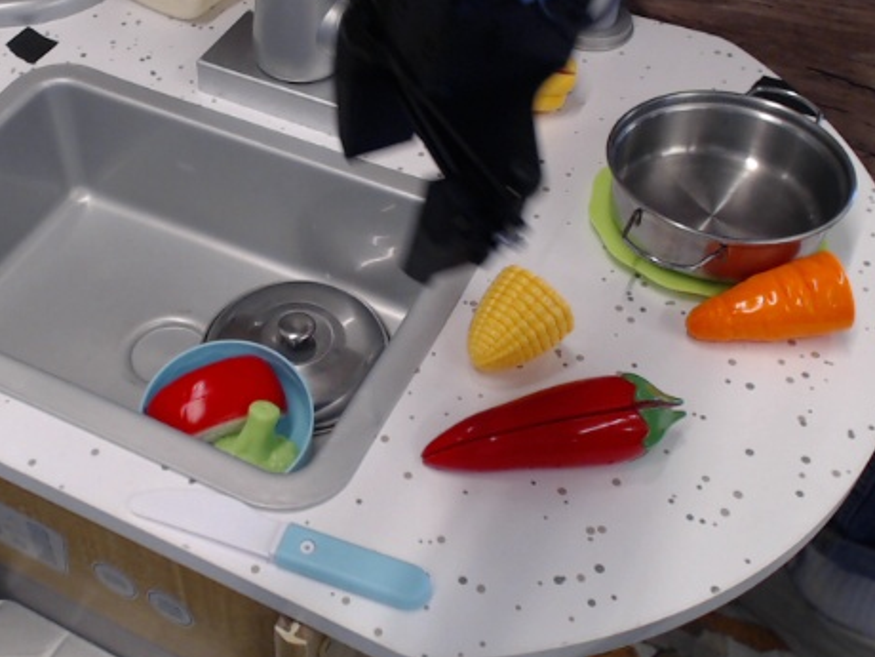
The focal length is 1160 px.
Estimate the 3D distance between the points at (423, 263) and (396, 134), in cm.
6.3
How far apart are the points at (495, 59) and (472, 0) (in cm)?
2.7
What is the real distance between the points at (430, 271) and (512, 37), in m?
0.076
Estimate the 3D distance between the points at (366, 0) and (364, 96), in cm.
3.1
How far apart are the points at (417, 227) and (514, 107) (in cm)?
4.7
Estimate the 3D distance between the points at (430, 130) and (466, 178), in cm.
2.4
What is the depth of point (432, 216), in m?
0.326
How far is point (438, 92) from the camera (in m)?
0.313
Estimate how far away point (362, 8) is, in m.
0.353
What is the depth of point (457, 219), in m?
0.320
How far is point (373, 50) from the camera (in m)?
0.351
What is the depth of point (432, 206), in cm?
32.4
